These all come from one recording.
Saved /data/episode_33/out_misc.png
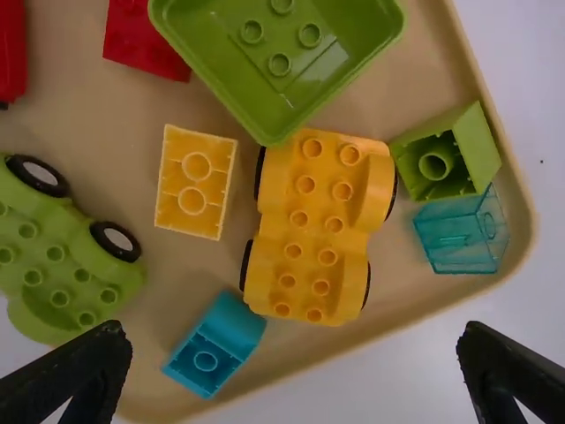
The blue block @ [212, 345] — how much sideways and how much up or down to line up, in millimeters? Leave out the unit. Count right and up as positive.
(-43, -72)
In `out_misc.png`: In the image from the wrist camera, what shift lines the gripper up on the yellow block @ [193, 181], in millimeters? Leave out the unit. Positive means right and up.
(-45, 17)
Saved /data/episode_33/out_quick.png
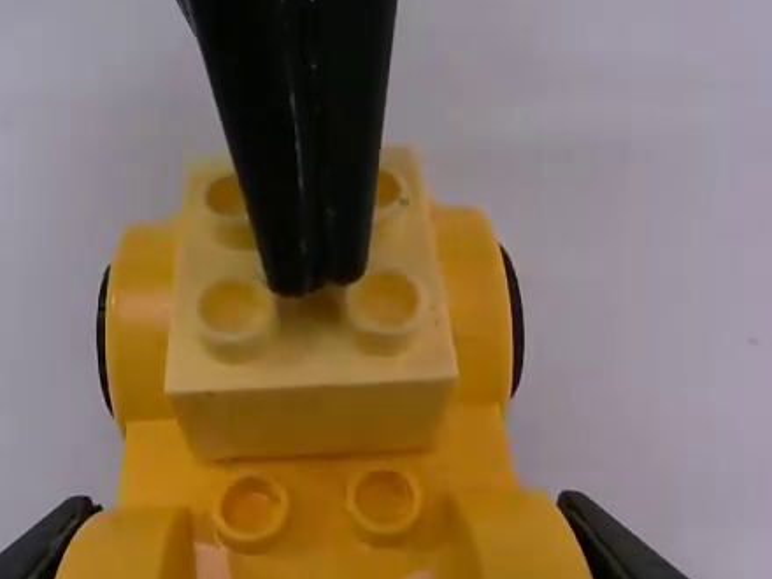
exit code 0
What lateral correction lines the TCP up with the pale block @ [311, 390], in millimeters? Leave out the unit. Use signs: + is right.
-2
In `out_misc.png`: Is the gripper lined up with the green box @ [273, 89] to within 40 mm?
no
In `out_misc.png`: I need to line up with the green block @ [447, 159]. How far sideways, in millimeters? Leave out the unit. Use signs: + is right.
66
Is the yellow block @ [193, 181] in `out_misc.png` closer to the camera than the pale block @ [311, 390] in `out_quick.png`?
no
